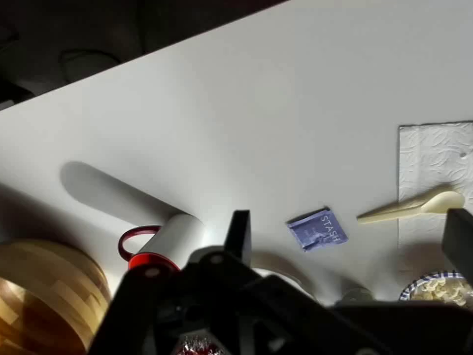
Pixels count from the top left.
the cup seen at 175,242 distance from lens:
535 mm
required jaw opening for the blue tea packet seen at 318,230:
75 mm
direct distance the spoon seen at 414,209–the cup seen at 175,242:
347 mm
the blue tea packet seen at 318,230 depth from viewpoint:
559 mm
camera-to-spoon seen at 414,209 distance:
501 mm
